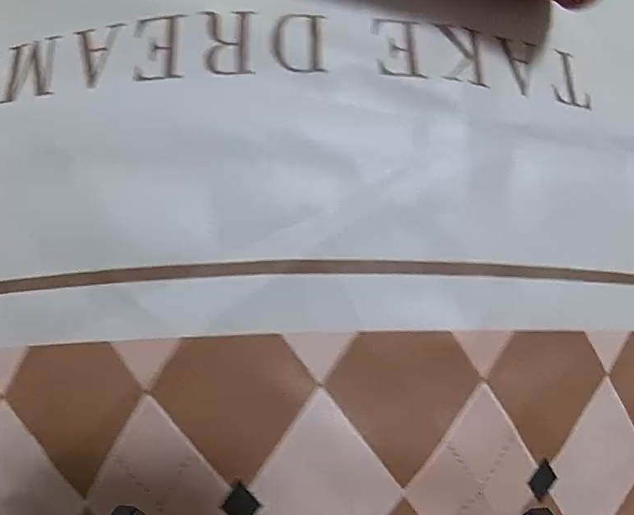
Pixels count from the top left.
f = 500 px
**Estimate the distance from the camera to the point at [368, 348]. [cm]**
17.2

**How far do you reckon the point at [11, 78] is from the point at [237, 131] (cm)?**
10.0

**How far does the camera sit from the point at [136, 266] (cm)?**
16.7

**Give me the range from the camera to the point at [237, 131]. [cm]**
17.5

**Which one is closer to the lens, the point at [124, 297] or the point at [519, 55], in this image?**
point at [124, 297]

**How far does the camera sit from the point at [11, 78] (cm)?**
17.0

